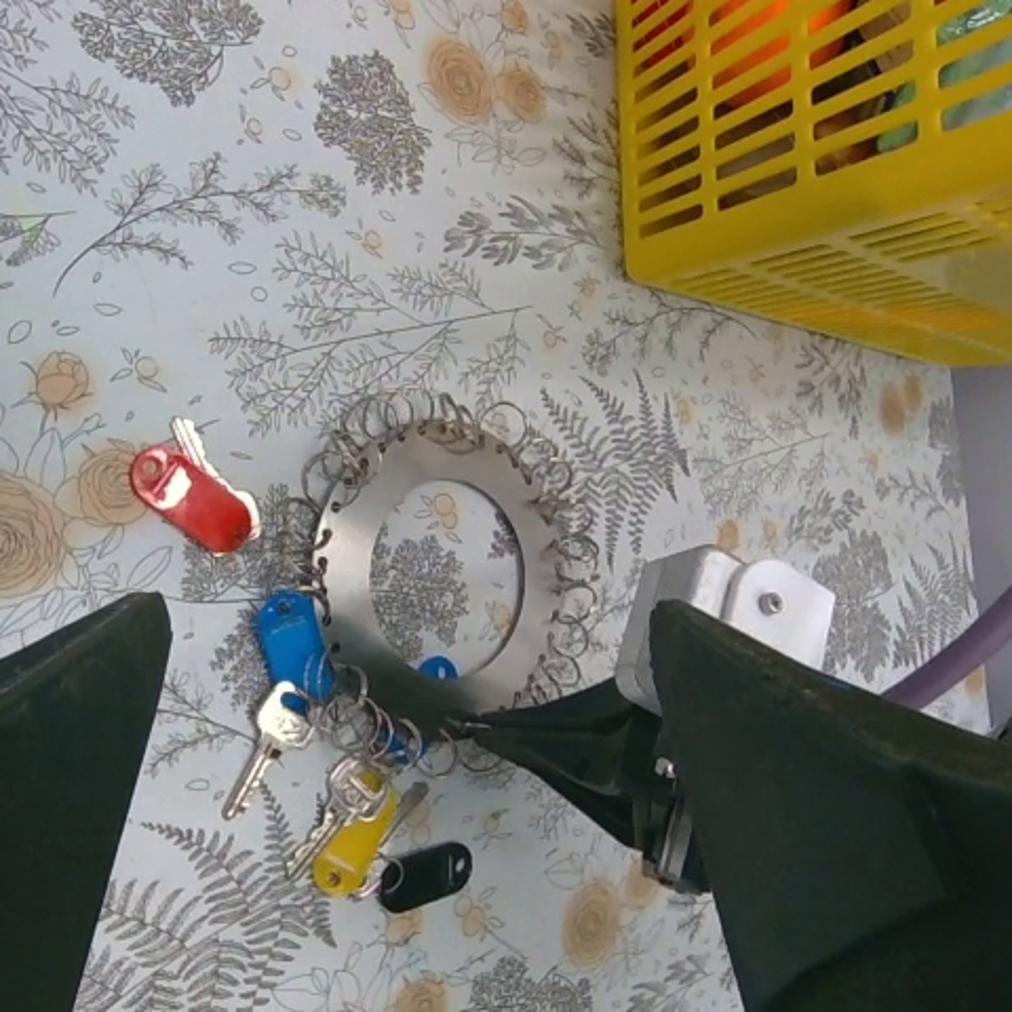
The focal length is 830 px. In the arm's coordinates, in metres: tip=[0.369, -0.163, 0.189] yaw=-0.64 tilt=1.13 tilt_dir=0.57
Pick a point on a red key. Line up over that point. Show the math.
Red key: pixel (216, 515)
Going straight down, the gripper lands at: (117, 614)
Error right in the picture ≈ 0.032 m
Error up in the picture ≈ 0.036 m
Picture right, in the arm's axes = (cos(yaw), sin(yaw)) = (cos(-0.64), sin(-0.64)) = (0.802, -0.597)
Picture up, in the arm's axes = (-sin(yaw), cos(yaw)) = (0.597, 0.802)
Move = error right * picture right + error up * picture up = 0.032 * (0.802, -0.597) + 0.036 * (0.597, 0.802) = (0.047, 0.010) m
New position = tip + move = (0.369, -0.163) + (0.047, 0.010) = (0.416, -0.153) m
Distance to move = sqrt(0.047^2 + 0.010^2) = 0.048 m
Lined up to begin with (within 0.02 m)? 0.048 >= 0.02, so no
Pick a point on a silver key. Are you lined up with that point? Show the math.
Silver key: pixel (283, 728)
Going straight down, the gripper lands at: (117, 614)
Error right in the picture ≈ 0.064 m
Error up in the picture ≈ -0.042 m
Picture right, in the arm's axes = (cos(yaw), sin(yaw)) = (cos(-0.64), sin(-0.64)) = (0.802, -0.597)
Picture up, in the arm's axes = (-sin(yaw), cos(yaw)) = (0.597, 0.802)
Move = error right * picture right + error up * picture up = 0.064 * (0.802, -0.597) + (-0.042) * (0.597, 0.802) = (0.026, -0.072) m
New position = tip + move = (0.369, -0.163) + (0.026, -0.072) = (0.395, -0.235) m
Distance to move = sqrt(0.026^2 + (-0.072)^2) = 0.077 m
Lined up (within 0.02 m)? 0.077 >= 0.02, so no
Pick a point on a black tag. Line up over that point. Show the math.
Black tag: pixel (433, 873)
Going straight down, the gripper lands at: (117, 614)
Error right in the picture ≈ 0.136 m
Error up in the picture ≈ -0.108 m
Picture right, in the arm's axes = (cos(yaw), sin(yaw)) = (cos(-0.64), sin(-0.64)) = (0.802, -0.597)
Picture up, in the arm's axes = (-sin(yaw), cos(yaw)) = (0.597, 0.802)
Move = error right * picture right + error up * picture up = 0.136 * (0.802, -0.597) + (-0.108) * (0.597, 0.802) = (0.045, -0.168) m
New position = tip + move = (0.369, -0.163) + (0.045, -0.168) = (0.414, -0.331) m
Distance to move = sqrt(0.045^2 + (-0.168)^2) = 0.174 m
Lined up to begin with (within 0.02 m)? 0.174 >= 0.02, so no
